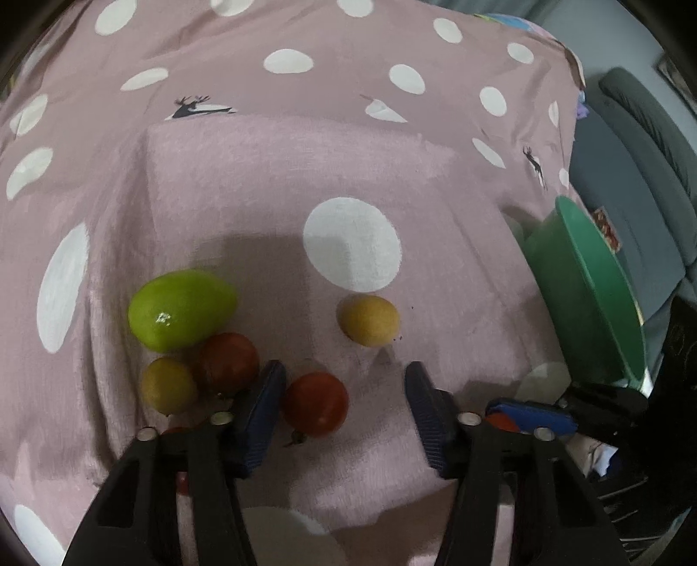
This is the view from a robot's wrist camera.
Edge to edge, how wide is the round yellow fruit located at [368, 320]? Approx. 33 mm.
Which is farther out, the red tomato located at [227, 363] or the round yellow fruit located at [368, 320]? The round yellow fruit.
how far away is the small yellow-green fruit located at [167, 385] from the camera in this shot Approx. 85 mm.
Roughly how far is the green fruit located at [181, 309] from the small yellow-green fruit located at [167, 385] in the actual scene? Approx. 31 mm.
